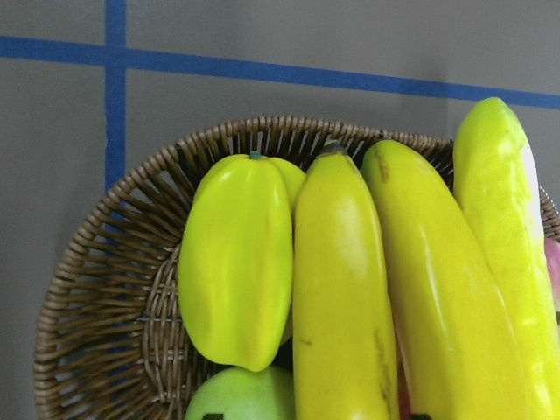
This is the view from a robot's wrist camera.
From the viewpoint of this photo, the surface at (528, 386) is 16.2 centimeters away.
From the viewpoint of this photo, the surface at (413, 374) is 15.7 centimeters away.
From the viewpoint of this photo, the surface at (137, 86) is 21.3 centimeters away.
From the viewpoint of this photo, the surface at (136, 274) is 20.9 centimeters away.
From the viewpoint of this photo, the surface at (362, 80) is 25.2 centimeters away.
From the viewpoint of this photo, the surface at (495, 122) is 18.9 centimeters away.
